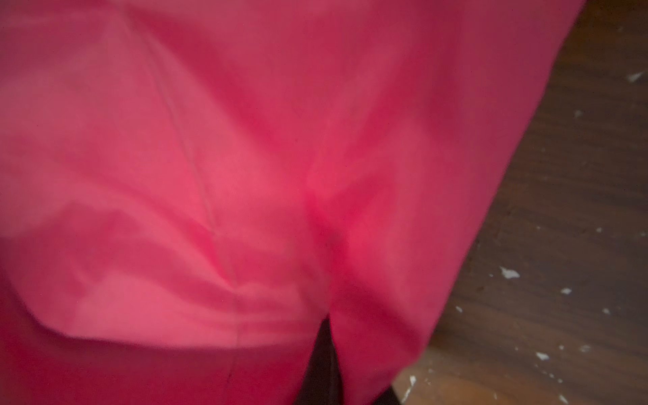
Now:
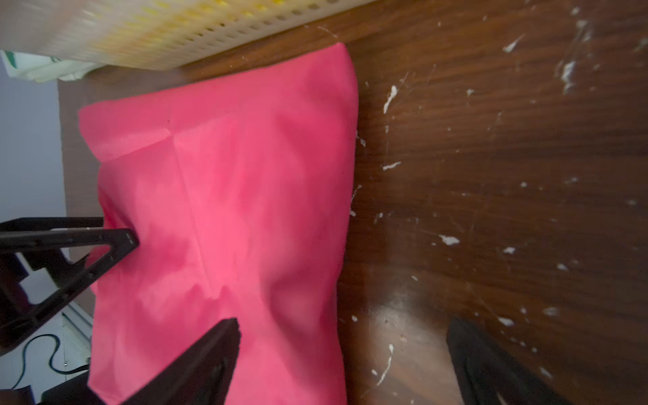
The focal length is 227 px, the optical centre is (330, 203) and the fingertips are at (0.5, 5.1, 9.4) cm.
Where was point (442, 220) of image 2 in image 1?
[508, 252]
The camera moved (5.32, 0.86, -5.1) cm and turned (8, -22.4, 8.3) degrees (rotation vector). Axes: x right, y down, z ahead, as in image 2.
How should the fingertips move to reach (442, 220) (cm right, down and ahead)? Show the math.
Match in image 1: (508, 252)
Lens distortion: small
With the camera's turn undone = (508, 252) rotated by (-8, 22.4, -8.3) degrees = (764, 275)
Disparity in x = 764 − 442 = 322 px
Pixels from centre = 764 − 330 = 434 px
Depth = (focal length × move right − pixels from centre × move ahead) / disparity = (227 × 5.32 − 434 × (-5.1)) / 322 = (1207.64 − (-2213.4)) / 322 = 3421.04 / 322 = 10.6 cm
Right of the camera = (x − centre x) × depth / focal length = (442 − 330) × 10.6 / 227 = 5.2 cm
Down from the camera = (y − centre y) × depth / focal length = (220 − 203) × 10.6 / 227 = 0.8 cm
From the fingertips = (right, down, depth) − fingertips = (5.2, 0.8, 10.6) − (0.5, 5.1, 9.4) = (4.7, -4.3, 1.2) cm
Between the fingers? no
